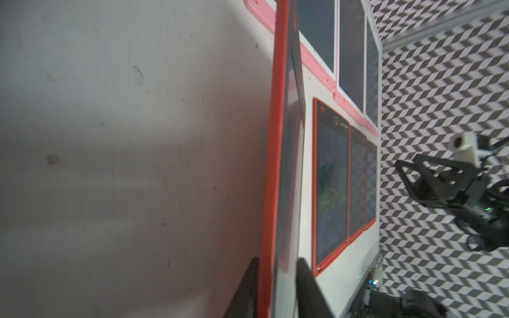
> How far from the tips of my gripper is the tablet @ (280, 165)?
5.5 centimetres.
